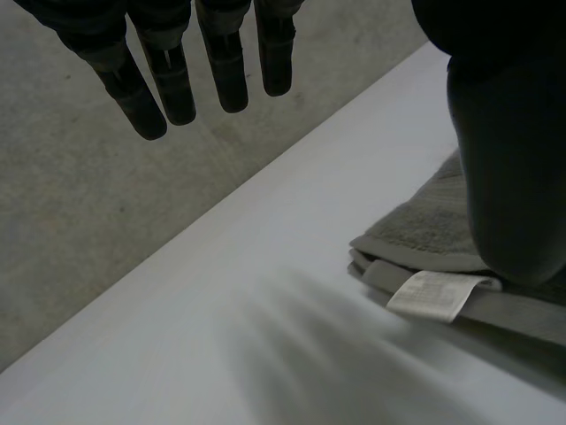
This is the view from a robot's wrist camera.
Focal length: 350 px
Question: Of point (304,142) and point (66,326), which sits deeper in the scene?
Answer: point (304,142)

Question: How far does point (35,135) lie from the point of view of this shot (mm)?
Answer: approx. 546 mm

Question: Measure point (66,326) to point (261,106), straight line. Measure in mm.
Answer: approx. 540 mm

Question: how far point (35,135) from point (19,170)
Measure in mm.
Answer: approx. 60 mm

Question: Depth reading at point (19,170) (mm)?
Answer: approx. 545 mm

